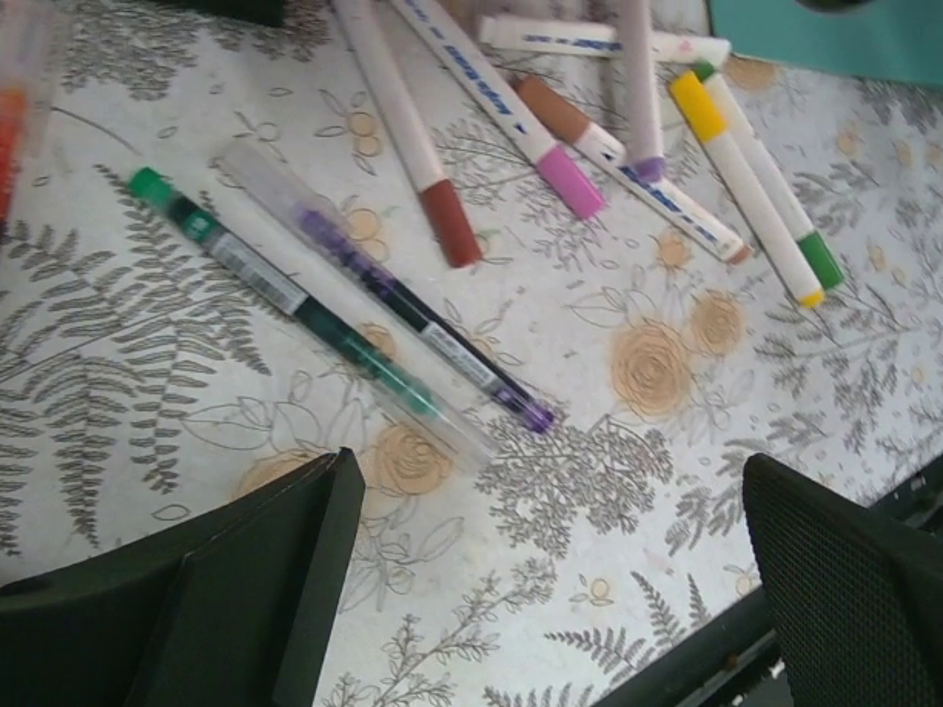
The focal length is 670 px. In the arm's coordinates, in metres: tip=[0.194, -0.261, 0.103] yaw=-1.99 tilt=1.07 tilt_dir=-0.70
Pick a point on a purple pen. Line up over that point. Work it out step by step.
Purple pen: pixel (265, 177)
Spot straight below the gripper: (425, 461)
Offset right in the image ≈ -0.058 m
Offset up in the image ≈ 0.089 m
Image right, in the arm's axes = (cos(yaw), sin(yaw)) = (cos(-1.99), sin(-1.99)) = (-0.407, -0.913)
Image up, in the arm's axes = (-sin(yaw), cos(yaw)) = (0.913, -0.407)
Move = offset right × image right + offset up × image up = -0.058 × (-0.407, -0.913) + 0.089 × (0.913, -0.407) = (0.105, 0.017) m
Goal = tip + move = (0.194, -0.261) + (0.105, 0.017) = (0.299, -0.244) m
Distance to move = √(0.105² + 0.017²) = 0.106 m
Lined up to begin with (within 0.02 m)? 0.106 ≥ 0.02, so no
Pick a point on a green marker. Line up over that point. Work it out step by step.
Green marker: pixel (755, 153)
Spot straight below the gripper: (425, 461)
Offset right in the image ≈ 0.146 m
Offset up in the image ≈ 0.142 m
Image right, in the arm's axes = (cos(yaw), sin(yaw)) = (cos(-1.99), sin(-1.99)) = (-0.407, -0.913)
Image up, in the arm's axes = (-sin(yaw), cos(yaw)) = (0.913, -0.407)
Move = offset right × image right + offset up × image up = 0.146 × (-0.407, -0.913) + 0.142 × (0.913, -0.407) = (0.070, -0.191) m
Goal = tip + move = (0.194, -0.261) + (0.070, -0.191) = (0.264, -0.452) m
Distance to move = √(0.070² + (-0.191)²) = 0.203 m
Lined up to begin with (within 0.02 m)? 0.203 ≥ 0.02, so no
